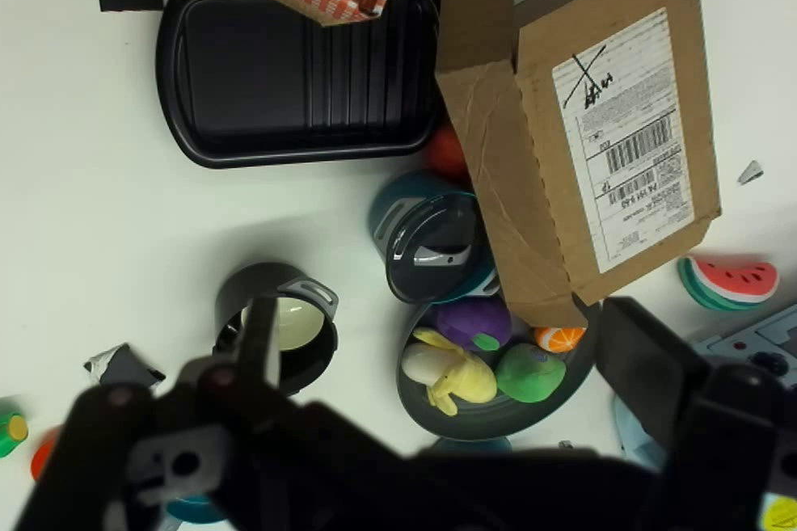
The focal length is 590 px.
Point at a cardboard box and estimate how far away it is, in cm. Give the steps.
Pixel: (545, 150)
Opposite edges: (462, 145), (712, 121)
Size in the image = sqrt((712 - 462)^2 + (145 - 121)^2) = 251 px
Actual size ≈ 20.7 cm
Depth = focal length * actual size / size in the image = 590 * 20.7 / 251 = 48.7 cm
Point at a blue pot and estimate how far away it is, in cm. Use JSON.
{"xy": [405, 185], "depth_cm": 53.6}
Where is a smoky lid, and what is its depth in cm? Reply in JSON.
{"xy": [436, 229], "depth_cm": 50.8}
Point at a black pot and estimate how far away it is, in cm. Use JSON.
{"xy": [309, 362], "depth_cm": 59.3}
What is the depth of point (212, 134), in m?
0.518
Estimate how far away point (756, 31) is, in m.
0.579
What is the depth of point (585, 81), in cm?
44.1
